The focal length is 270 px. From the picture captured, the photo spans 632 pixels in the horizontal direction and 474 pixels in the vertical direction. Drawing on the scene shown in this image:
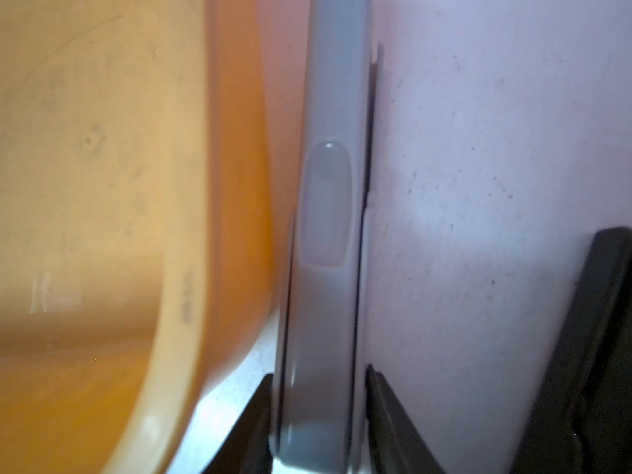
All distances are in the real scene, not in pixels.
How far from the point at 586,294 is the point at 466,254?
0.035 meters

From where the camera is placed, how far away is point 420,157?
0.344 feet

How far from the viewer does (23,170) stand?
0.157 m

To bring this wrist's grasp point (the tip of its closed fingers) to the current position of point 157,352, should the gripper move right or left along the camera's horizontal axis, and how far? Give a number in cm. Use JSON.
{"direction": "left", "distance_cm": 3.1}

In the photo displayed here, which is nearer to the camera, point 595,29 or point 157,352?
point 157,352

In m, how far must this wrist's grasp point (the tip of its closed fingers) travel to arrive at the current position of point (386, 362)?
0.023

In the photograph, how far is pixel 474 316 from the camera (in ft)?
0.307

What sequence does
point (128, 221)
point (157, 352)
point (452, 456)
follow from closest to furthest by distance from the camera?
point (157, 352), point (452, 456), point (128, 221)

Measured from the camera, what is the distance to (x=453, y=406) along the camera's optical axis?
92 millimetres

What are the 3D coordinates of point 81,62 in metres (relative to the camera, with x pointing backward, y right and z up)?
(-0.156, -0.132, 0.092)

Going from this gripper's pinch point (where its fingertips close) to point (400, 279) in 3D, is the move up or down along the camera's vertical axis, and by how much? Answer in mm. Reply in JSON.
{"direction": "up", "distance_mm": 35}

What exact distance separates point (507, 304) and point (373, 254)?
5.0cm

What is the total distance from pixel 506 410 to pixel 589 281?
0.157 ft

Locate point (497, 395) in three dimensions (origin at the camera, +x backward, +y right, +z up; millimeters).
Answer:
(-89, 63, -51)

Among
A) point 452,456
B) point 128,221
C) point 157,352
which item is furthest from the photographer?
point 128,221

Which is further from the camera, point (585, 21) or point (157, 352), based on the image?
point (585, 21)

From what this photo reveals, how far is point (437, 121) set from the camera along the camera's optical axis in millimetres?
105

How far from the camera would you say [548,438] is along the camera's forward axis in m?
0.073

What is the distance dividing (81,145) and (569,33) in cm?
23.0

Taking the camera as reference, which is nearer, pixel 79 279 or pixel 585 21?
pixel 585 21

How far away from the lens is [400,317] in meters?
0.100

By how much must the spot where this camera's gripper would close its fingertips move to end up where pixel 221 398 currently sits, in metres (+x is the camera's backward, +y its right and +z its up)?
(-0.019, -0.045, -0.013)

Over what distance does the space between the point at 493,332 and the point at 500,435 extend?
3.1 cm

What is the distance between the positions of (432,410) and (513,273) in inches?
2.14

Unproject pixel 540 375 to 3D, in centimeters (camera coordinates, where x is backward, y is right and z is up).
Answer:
(-8.6, 7.6, -4.4)

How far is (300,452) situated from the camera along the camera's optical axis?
0.072 metres

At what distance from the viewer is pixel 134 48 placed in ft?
0.485
